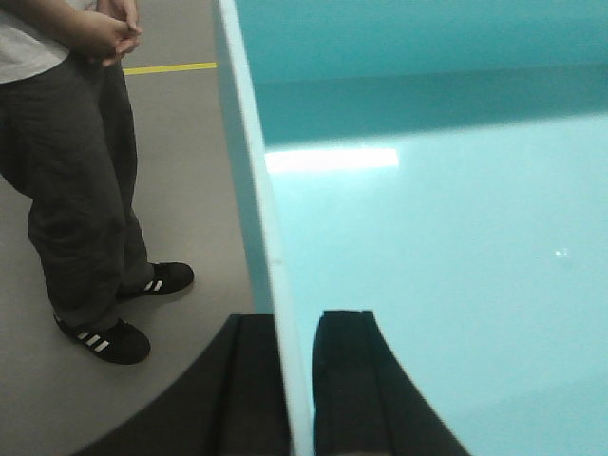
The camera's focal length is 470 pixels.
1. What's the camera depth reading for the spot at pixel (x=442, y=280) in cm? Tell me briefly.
Maybe 22.2 cm.
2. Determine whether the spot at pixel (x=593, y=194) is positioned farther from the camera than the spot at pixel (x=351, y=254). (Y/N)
Y
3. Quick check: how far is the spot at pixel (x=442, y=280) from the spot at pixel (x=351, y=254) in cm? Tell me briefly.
Close to 4.5 cm.
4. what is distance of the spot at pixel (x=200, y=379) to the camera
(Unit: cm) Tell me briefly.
The camera is 8.6 cm from the spot at pixel (x=200, y=379).
